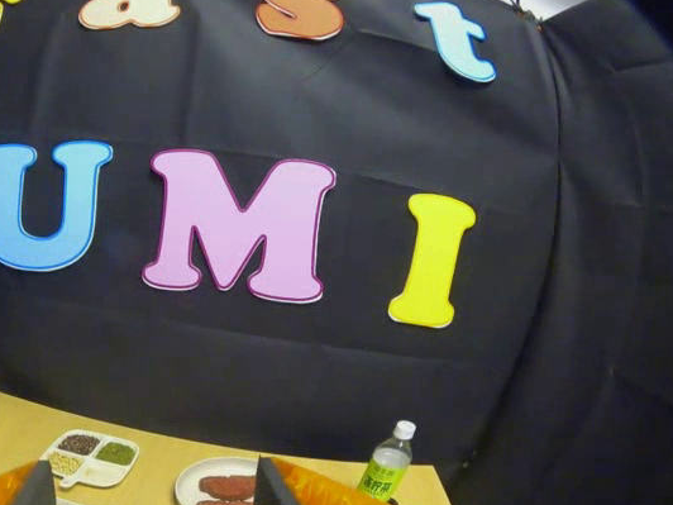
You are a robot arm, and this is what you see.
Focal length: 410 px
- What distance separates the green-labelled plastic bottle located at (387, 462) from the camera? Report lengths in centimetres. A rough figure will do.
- About 51 centimetres from the camera.
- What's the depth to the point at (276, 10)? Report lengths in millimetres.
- I'd estimate 722 millimetres.
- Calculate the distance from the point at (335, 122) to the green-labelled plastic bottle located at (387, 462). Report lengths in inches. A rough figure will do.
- About 25 inches apart.
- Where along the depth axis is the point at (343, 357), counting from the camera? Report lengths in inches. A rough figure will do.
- About 31 inches.
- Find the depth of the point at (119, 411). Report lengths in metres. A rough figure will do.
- About 0.69 metres.
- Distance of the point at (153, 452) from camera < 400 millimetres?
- No.
